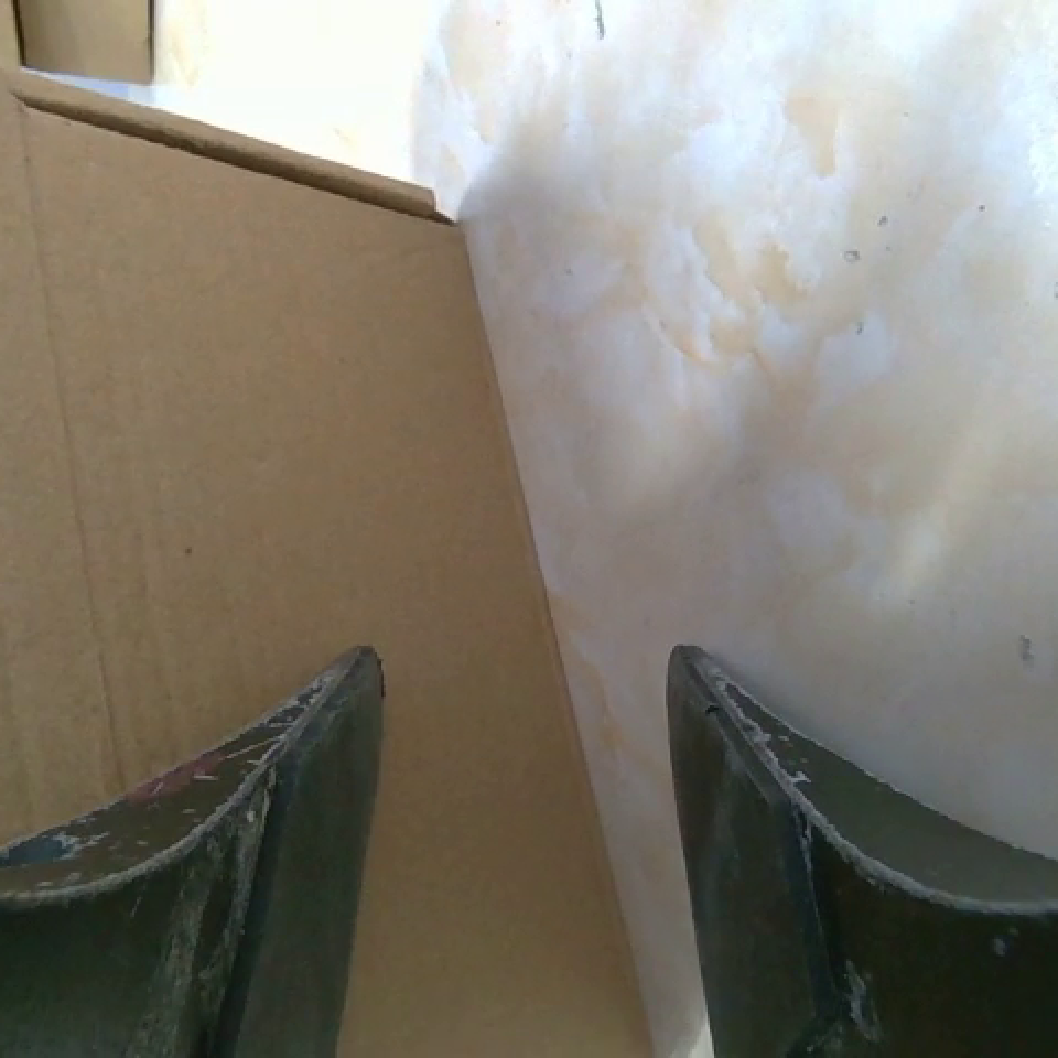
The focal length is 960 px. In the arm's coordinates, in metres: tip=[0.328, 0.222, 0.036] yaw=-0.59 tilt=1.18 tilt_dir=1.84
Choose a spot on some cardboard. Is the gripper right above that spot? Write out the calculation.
Cardboard: pixel (67, 461)
Going straight down, the gripper lands at: (526, 666)
Offset right in the picture ≈ -0.026 m
Offset up in the picture ≈ 0.033 m
Picture right, in the arm's axes = (cos(yaw), sin(yaw)) = (cos(-0.59), sin(-0.59)) = (0.831, -0.556)
Picture up, in the arm's axes = (-sin(yaw), cos(yaw)) = (0.556, 0.831)
Move = offset right · picture right + offset up · picture up = -0.026 · (0.831, -0.556) + 0.033 · (0.556, 0.831) = (-0.003, 0.042) m
New position = tip + move = (0.328, 0.222) + (-0.003, 0.042) = (0.325, 0.264) m
Length of the move = √((-0.003)² + 0.042²) = 0.042 m
Lined up (within 0.02 m)? 0.042 ≥ 0.02, so no
